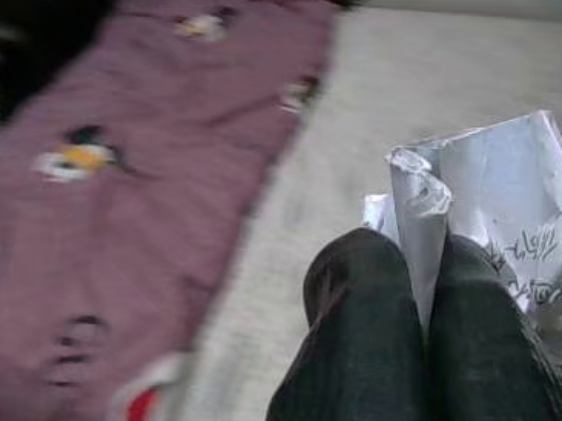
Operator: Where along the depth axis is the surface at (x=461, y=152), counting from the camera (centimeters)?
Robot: 10.7 cm or so.
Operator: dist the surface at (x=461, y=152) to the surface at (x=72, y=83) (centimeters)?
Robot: It's about 98.6 cm.
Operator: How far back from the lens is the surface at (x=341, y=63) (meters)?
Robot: About 1.109 m from the camera.
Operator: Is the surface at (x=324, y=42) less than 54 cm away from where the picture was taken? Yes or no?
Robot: no
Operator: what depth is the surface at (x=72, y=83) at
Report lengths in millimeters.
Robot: Maybe 1012 mm.
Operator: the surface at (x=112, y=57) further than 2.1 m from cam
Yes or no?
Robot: no
